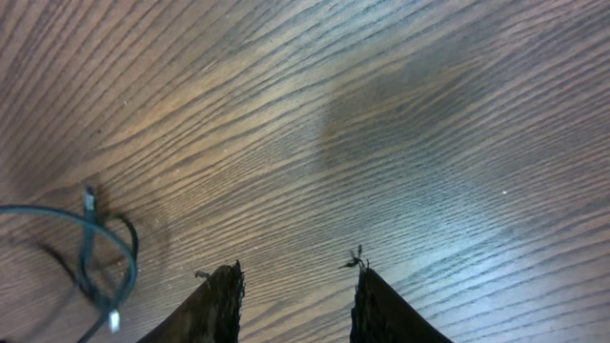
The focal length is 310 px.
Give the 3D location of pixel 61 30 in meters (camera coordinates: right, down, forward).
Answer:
(-0.156, -0.091, 0.198)

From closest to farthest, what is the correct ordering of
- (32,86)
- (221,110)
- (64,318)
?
(221,110), (32,86), (64,318)

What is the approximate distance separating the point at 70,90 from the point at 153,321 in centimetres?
20.1

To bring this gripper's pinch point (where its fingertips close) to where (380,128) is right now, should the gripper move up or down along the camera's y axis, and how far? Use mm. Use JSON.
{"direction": "up", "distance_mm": 58}

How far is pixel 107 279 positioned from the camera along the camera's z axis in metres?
0.267

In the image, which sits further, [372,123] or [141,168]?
[141,168]

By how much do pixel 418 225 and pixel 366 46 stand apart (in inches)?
4.24

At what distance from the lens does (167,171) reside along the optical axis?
21.5 centimetres

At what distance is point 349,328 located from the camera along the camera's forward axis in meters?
0.223

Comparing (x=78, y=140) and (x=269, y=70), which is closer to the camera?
(x=269, y=70)

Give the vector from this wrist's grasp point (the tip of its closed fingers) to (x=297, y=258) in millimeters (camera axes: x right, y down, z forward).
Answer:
(-3, 26, 119)

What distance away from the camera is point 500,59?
149mm

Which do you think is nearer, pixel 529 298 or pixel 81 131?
pixel 529 298

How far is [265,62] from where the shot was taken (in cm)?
17.6

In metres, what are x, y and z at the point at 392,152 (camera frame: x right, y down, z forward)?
(0.051, -0.010, 0.176)

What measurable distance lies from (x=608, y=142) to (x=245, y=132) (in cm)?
19.0

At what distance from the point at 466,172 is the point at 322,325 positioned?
0.149 metres

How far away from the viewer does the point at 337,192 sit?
191 millimetres

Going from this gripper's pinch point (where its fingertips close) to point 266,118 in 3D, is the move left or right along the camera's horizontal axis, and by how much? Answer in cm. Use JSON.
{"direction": "left", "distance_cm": 2.1}

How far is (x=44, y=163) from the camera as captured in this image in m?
0.240

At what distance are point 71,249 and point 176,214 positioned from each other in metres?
0.120

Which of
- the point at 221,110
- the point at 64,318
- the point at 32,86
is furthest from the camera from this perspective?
the point at 64,318

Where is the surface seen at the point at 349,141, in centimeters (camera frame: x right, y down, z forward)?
(2.7, -1.7, 17.9)

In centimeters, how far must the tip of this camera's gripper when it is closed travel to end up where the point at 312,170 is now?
10.2

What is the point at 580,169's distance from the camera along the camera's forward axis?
156mm

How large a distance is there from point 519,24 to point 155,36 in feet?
0.640

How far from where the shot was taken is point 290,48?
0.557 feet
